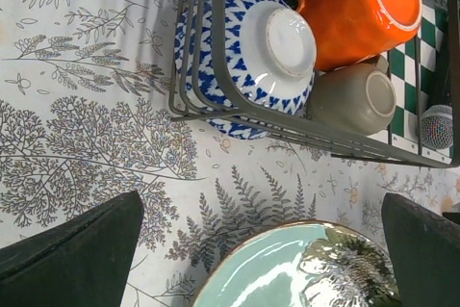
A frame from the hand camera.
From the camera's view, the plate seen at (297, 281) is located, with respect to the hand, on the right.
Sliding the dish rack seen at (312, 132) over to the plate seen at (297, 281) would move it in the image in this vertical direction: down.
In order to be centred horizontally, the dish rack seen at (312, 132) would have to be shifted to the left.
